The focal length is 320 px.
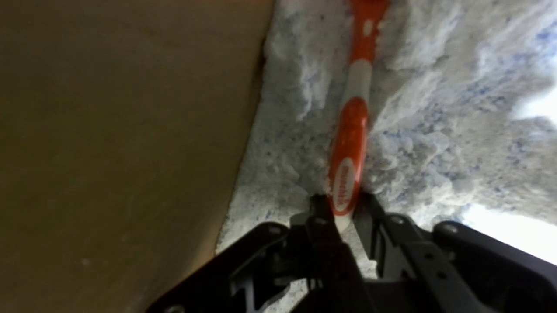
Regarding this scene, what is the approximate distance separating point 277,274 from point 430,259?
0.178ft

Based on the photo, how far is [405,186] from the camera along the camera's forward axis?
149 millimetres

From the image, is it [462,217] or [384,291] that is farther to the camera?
[462,217]

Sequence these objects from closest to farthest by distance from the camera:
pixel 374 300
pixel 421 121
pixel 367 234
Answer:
pixel 374 300 < pixel 367 234 < pixel 421 121

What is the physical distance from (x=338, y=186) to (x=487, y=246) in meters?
0.059

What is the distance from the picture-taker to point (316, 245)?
0.103 metres

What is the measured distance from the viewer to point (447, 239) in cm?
10.9

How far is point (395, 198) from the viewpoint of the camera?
153 mm

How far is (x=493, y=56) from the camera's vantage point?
12.7 centimetres

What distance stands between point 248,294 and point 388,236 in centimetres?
4.7

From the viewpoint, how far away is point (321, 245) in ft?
0.331

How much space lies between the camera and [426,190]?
15.0 cm

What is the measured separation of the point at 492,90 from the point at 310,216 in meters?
0.094

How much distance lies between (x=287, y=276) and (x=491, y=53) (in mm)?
119

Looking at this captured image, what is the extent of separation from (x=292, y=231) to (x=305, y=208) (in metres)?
0.048

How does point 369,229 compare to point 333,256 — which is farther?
point 369,229

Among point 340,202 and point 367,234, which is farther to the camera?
point 340,202

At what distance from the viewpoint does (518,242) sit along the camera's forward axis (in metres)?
0.165

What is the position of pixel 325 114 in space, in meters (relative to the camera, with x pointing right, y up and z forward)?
(0.022, 0.019, 0.146)

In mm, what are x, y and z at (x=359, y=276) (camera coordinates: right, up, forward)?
(21, -32, 85)

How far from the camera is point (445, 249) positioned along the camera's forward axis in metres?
0.111

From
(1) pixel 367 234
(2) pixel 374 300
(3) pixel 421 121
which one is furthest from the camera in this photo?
(3) pixel 421 121

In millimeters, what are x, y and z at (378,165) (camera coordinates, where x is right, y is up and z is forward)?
(46, -4, 145)
